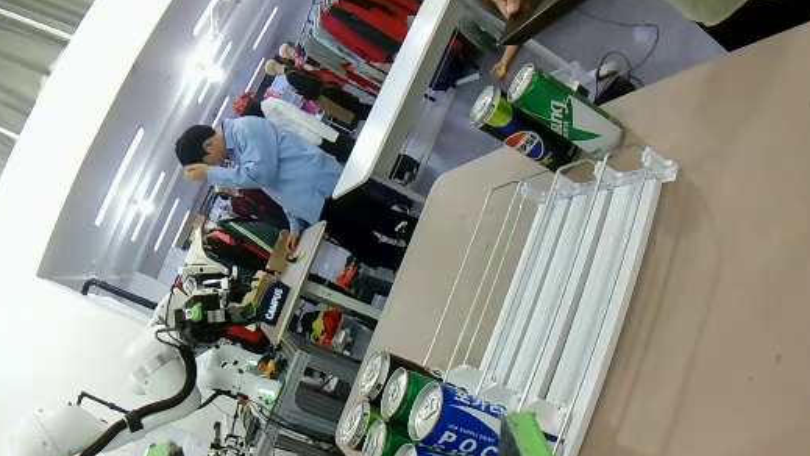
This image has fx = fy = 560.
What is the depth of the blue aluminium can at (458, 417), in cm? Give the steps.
Real size ≈ 5.2 cm
Edges: (447, 453), (467, 394)
Apparent size = √((467 − 447)² + (453 − 394)²) = 62 px
Distance from the camera = focal length × real size / apparent size = 560 × 5.2 / 62 = 47.0 cm
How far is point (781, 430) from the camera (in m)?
0.295
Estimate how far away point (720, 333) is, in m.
0.379
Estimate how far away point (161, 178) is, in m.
5.192
